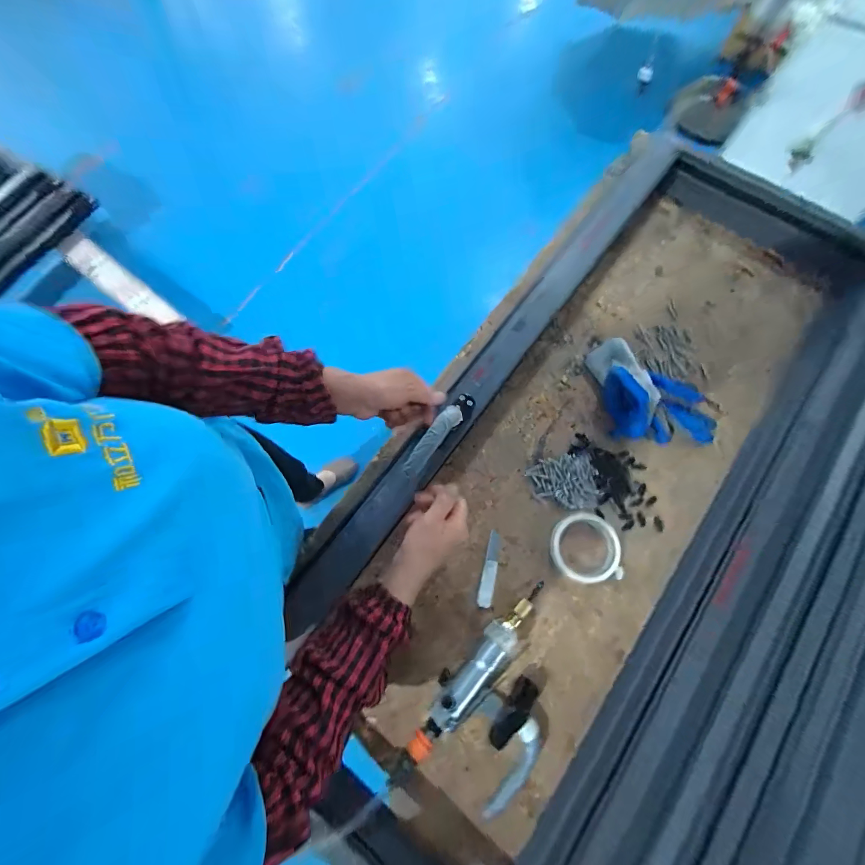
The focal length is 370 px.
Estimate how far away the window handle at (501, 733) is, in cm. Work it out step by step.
Edge pixels: (493, 690), (498, 815)
True span parallel to the image plane ≈ 15.7 cm
Span in pixels = √((498 - 493)² + (815 - 690)²) = 125 px
Depth = focal length · true span / span in pixels = 370 · 15.7 / 125 = 46.5 cm
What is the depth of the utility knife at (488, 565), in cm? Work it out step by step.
Edge pixels: (496, 530), (482, 609)
True span parallel to the image plane ≈ 11.7 cm
Span in pixels = √((496 - 482)² + (609 - 530)²) = 80 px
Depth = focal length · true span / span in pixels = 370 · 11.7 / 80 = 54.1 cm
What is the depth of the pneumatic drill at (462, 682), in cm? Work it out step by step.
Edge pixels: (543, 583), (390, 785)
True span parallel to the image plane ≈ 33.1 cm
Span in pixels = √((543 - 390)² + (785 - 583)²) = 253 px
Depth = focal length · true span / span in pixels = 370 · 33.1 / 253 = 48.4 cm
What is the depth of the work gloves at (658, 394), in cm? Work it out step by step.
Edge pixels: (584, 358), (712, 442)
True span parallel to the image plane ≈ 23.7 cm
Span in pixels = √((712 - 584)² + (442 - 358)²) = 153 px
Depth = focal length · true span / span in pixels = 370 · 23.7 / 153 = 57.3 cm
